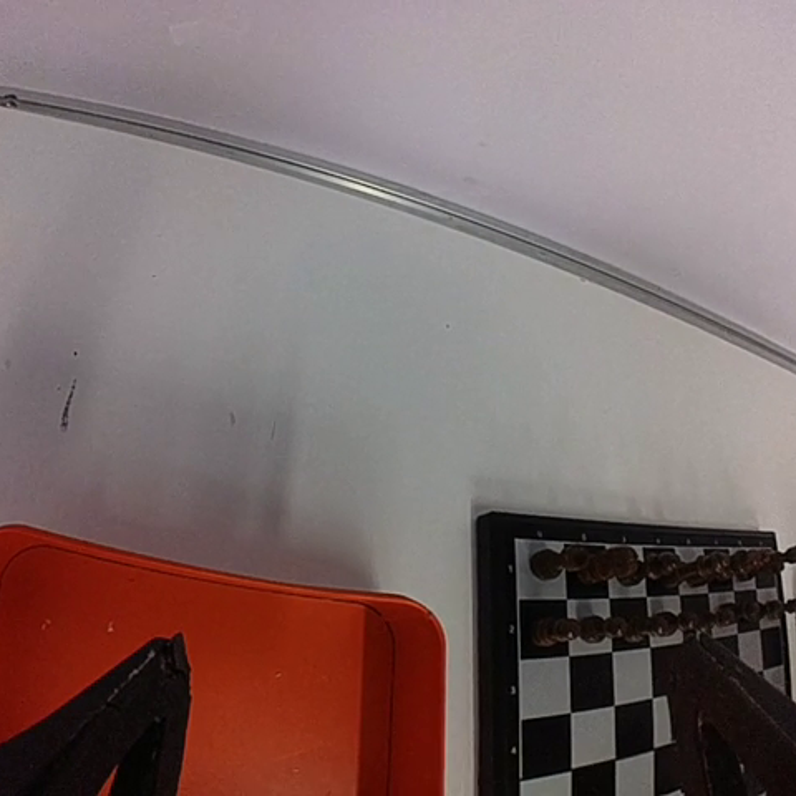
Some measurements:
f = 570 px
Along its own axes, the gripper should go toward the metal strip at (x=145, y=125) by 8 inches left and 4 inches up.
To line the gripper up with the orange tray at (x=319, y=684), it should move 2 inches left and 5 inches down.
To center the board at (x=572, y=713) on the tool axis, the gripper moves 3 inches right and 7 inches down.
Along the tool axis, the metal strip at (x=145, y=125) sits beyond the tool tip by 12 inches.
